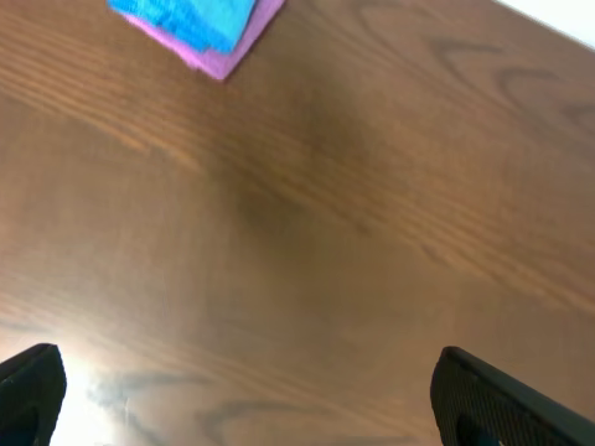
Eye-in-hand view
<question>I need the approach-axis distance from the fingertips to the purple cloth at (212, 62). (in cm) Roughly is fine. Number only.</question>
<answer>34</answer>
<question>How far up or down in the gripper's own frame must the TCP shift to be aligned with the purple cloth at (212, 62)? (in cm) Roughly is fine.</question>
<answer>4 up</answer>
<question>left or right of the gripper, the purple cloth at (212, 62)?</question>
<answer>left</answer>
